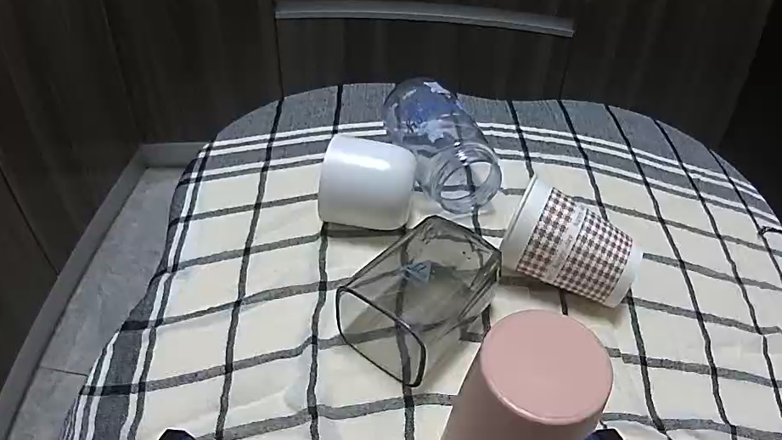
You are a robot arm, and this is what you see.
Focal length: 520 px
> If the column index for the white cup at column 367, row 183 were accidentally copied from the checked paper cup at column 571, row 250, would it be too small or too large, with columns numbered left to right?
Too large.
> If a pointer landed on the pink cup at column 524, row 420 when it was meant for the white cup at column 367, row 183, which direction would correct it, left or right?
Left.
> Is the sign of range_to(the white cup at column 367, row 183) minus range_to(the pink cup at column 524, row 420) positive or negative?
Positive.
